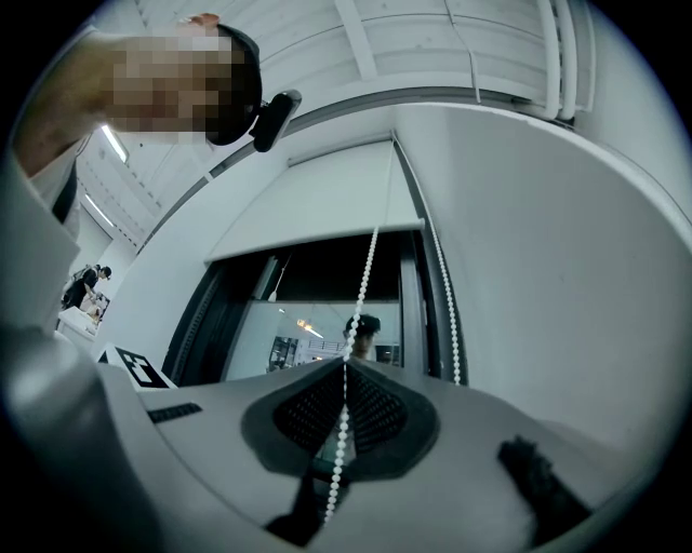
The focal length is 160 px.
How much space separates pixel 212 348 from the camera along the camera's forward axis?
48.1 cm

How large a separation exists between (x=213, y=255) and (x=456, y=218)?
728mm

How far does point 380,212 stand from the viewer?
36.1 centimetres

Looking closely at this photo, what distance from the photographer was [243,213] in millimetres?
674

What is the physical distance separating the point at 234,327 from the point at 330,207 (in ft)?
1.992

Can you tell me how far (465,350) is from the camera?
167mm

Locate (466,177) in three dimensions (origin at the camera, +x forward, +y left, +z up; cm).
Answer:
(13.4, -12.5, 10.4)

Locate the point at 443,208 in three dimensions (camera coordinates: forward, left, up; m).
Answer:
(0.236, -0.159, 0.111)

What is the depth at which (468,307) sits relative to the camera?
167mm

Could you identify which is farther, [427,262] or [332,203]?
[332,203]

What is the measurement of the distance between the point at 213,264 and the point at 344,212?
1.861ft

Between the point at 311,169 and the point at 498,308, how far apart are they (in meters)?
0.968

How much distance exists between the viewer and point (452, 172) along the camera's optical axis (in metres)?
0.168

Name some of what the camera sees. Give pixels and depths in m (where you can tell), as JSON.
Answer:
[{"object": "wall", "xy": [541, 270]}, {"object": "white roller blind", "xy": [315, 199], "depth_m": 0.505}, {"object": "window", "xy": [323, 274]}]

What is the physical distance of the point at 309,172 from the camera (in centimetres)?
75.5

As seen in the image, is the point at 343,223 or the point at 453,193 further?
the point at 343,223

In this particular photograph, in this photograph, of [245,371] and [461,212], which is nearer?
[461,212]

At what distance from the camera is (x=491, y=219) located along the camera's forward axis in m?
0.105
